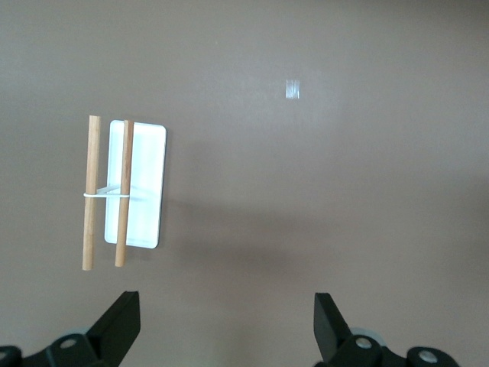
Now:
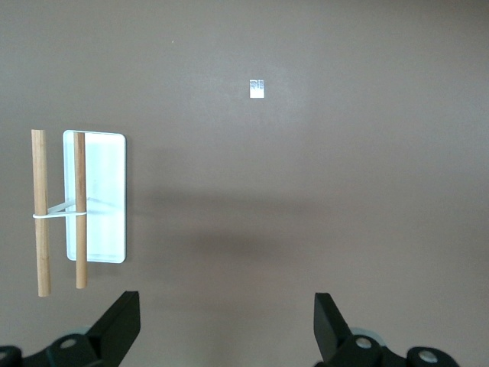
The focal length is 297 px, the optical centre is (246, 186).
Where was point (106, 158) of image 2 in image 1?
[147, 148]
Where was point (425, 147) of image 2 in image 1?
[455, 153]
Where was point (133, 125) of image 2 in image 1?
[174, 119]
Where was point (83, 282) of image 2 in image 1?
[121, 261]
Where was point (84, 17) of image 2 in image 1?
[137, 18]
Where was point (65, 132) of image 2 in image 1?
[112, 122]
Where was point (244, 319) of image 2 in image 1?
[266, 312]
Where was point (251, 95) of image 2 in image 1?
[287, 95]
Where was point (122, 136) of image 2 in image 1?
[164, 128]
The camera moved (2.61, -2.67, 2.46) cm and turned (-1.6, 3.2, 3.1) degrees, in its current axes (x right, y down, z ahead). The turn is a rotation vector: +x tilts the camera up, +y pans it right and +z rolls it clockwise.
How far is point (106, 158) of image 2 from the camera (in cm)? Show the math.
Same point in image 1: (147, 148)
Lens distortion: small
Without the rotation = (147, 148) rotated by (1.6, -3.2, -3.1) degrees = (126, 145)
Parallax in x = 126 - 106 = 20 px
Pixels from centre = 126 - 246 = -120 px
Depth = (focal length * move right - pixels from centre * move ahead) / parallax = (297 * 2.61 - (-120) * 2.46) / 20 = (775.17 - (-295.2)) / 20 = 1070.37 / 20 = 53.5 cm
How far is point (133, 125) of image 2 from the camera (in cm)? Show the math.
Same point in image 1: (174, 119)
Lens distortion: small
Without the rotation = (174, 119) rotated by (1.6, -3.2, -3.1) degrees = (152, 114)
Parallax in x = 152 - 133 = 19 px
Pixels from centre = 152 - 246 = -94 px
Depth = (focal length * move right - pixels from centre * move ahead) / parallax = (297 * 2.61 - (-94) * 2.46) / 19 = (775.17 - (-231.24)) / 19 = 1006.41 / 19 = 53.0 cm
